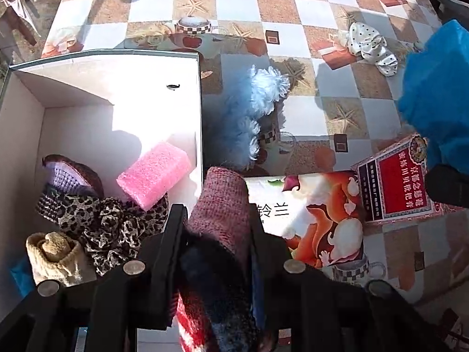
In a depth map where nearer surfaces are rendered brighter, which of the knitted sock at (220, 339) or the pink sponge would appear brighter?
the knitted sock
Would a stick that only spans the distance from the camera to the knitted sock at (220, 339) be long enough to touch the pink sponge from the camera?
no
Suppose the image were accidentally flipped top-to-bottom. On which side of centre would the pink sponge then be, left or right?
left
If a flashlight at the pink sponge were aimed straight at the knitted sock at (220, 339), which way across the photo would its beam point, right or left?
right
